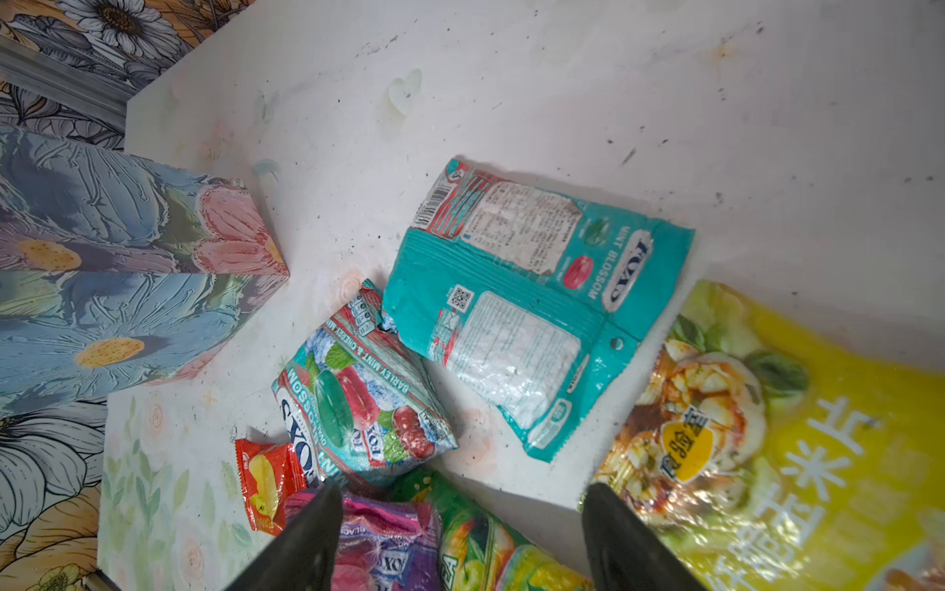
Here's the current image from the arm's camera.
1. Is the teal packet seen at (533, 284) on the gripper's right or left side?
right
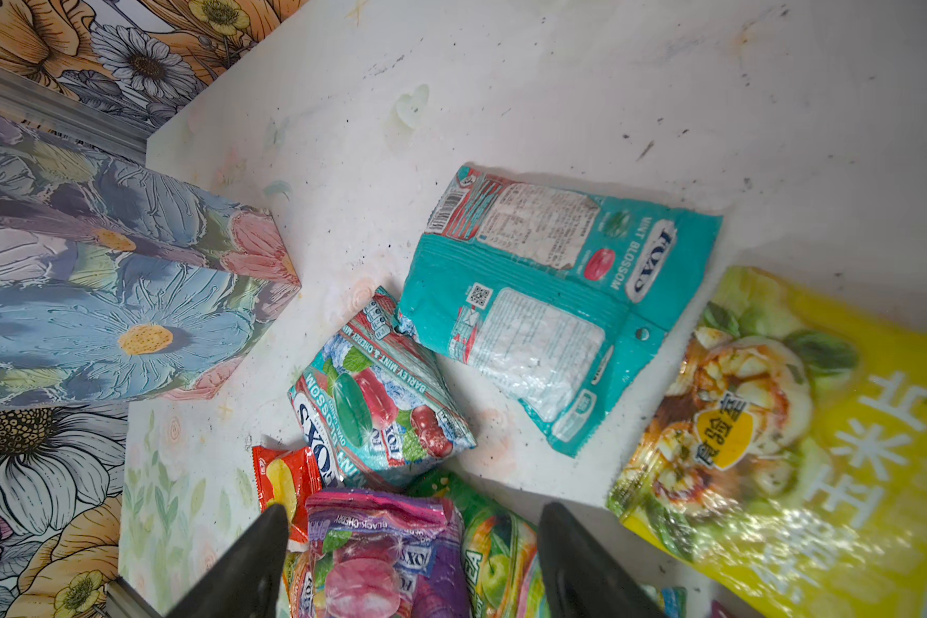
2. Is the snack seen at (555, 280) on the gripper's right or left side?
right
